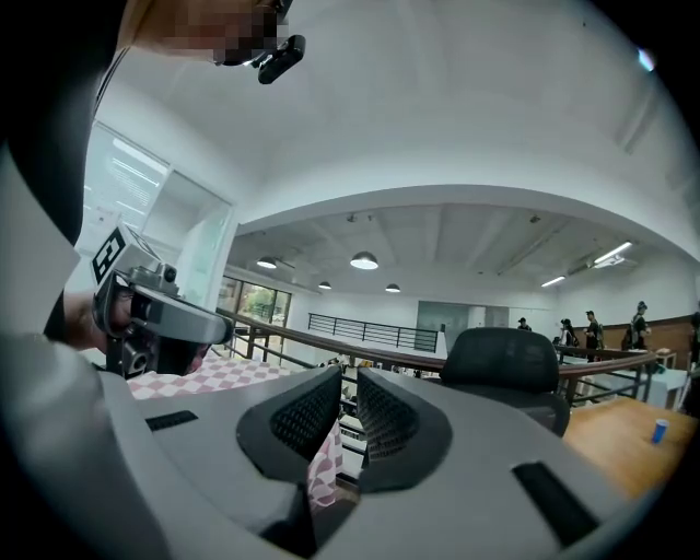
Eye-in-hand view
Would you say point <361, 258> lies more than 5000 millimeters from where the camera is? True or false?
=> false
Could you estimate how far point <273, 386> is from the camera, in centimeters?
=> 7.3 centimeters
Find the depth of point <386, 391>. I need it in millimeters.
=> 74 millimeters
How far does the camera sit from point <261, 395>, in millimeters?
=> 63 millimeters
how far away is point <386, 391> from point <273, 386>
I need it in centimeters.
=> 5.9 centimeters
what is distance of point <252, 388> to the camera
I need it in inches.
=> 2.6 inches
